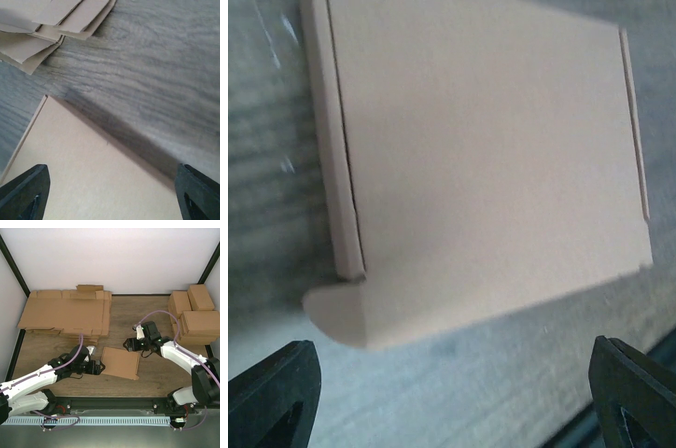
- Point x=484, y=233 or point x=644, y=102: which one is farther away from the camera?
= point x=644, y=102
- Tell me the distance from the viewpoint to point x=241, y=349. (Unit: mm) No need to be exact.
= 149
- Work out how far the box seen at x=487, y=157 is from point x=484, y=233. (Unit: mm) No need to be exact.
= 36
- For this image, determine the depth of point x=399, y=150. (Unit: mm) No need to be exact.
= 154
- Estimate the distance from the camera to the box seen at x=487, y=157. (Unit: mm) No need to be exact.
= 176
